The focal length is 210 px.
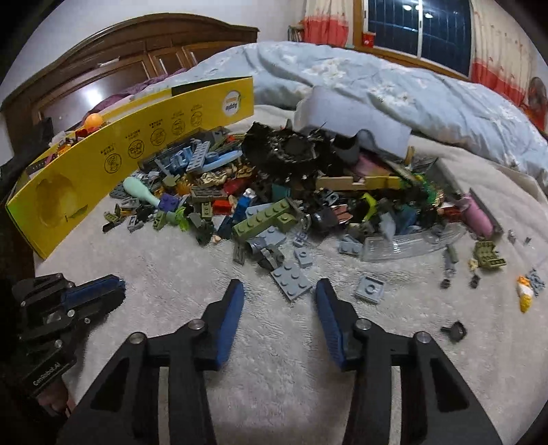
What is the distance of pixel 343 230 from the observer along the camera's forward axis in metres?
0.154

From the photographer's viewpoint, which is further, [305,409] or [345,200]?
[345,200]

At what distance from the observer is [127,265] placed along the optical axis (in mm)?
135

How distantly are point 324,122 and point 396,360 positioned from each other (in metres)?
0.173

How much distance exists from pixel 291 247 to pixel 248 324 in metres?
0.060

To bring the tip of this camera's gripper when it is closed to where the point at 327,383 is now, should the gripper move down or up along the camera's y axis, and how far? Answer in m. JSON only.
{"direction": "down", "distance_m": 0.040}

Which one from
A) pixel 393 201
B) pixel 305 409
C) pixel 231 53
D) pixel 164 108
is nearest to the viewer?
pixel 305 409

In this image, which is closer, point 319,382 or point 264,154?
point 319,382

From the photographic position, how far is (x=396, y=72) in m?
0.382

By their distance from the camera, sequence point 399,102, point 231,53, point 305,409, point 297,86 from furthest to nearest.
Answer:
1. point 231,53
2. point 297,86
3. point 399,102
4. point 305,409

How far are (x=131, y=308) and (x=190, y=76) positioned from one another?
2.915 ft

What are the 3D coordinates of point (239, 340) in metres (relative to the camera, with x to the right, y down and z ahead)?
(-0.021, 0.060, 0.100)

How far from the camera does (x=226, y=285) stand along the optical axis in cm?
12.4

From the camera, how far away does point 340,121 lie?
16.0cm

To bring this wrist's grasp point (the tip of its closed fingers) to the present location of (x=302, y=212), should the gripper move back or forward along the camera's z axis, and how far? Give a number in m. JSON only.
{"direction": "forward", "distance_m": 0.026}

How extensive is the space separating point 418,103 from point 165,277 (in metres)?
0.556

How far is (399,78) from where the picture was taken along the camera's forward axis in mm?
374

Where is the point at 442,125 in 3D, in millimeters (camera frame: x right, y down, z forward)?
(357, -228, 311)

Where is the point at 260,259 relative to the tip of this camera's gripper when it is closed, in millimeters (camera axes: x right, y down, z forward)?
(-13, -17, 6)

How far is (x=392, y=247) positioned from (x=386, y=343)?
3.56 inches

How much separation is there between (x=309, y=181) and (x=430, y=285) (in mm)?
125

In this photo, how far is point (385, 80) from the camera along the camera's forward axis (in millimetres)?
386

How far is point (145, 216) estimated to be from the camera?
16.6 cm

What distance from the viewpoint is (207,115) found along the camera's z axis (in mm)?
315

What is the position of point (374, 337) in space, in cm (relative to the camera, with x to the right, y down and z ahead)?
(3.6, 4.1, 6.6)

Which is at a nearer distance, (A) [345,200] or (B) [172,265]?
(B) [172,265]

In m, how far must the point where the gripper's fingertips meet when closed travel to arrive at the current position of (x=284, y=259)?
0.018
